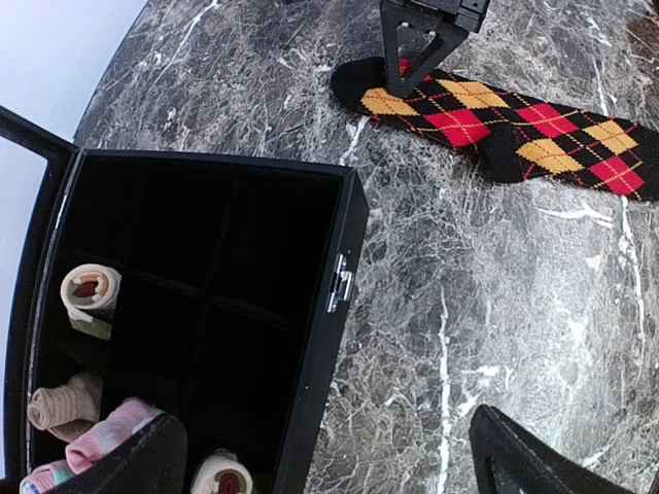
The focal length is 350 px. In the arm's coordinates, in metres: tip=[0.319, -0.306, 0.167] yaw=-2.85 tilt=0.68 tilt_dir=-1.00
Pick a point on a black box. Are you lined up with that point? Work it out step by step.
Black box: pixel (234, 251)
Going straight down, the gripper lands at: (374, 372)
Offset right in the picture: about -0.090 m
Offset up in the picture: about 0.084 m
Picture right, in the arm's axes = (cos(yaw), sin(yaw)) = (cos(-2.85), sin(-2.85)) = (-0.958, -0.287)
Picture up, in the arm's axes = (-sin(yaw), cos(yaw)) = (0.287, -0.958)
Move = offset right * picture right + offset up * picture up = -0.090 * (-0.958, -0.287) + 0.084 * (0.287, -0.958) = (0.110, -0.055) m
New position = tip + move = (0.319, -0.306) + (0.110, -0.055) = (0.429, -0.361) m
Length of the move = sqrt(0.110^2 + (-0.055)^2) = 0.123 m
Lined up (within 0.02 m)? 0.123 >= 0.02, so no
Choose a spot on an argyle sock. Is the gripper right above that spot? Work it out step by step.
Argyle sock: pixel (527, 138)
Going straight down, the gripper lands at: (374, 372)
Offset right in the picture: about 0.133 m
Offset up in the picture: about 0.168 m
Picture right, in the arm's axes = (cos(yaw), sin(yaw)) = (cos(-2.85), sin(-2.85)) = (-0.958, -0.287)
Picture up, in the arm's axes = (-sin(yaw), cos(yaw)) = (0.287, -0.958)
Move = offset right * picture right + offset up * picture up = 0.133 * (-0.958, -0.287) + 0.168 * (0.287, -0.958) = (-0.079, -0.199) m
New position = tip + move = (0.319, -0.306) + (-0.079, -0.199) = (0.240, -0.505) m
Length of the move = sqrt((-0.079)^2 + (-0.199)^2) = 0.214 m
Lined up (within 0.02 m)? 0.214 >= 0.02, so no
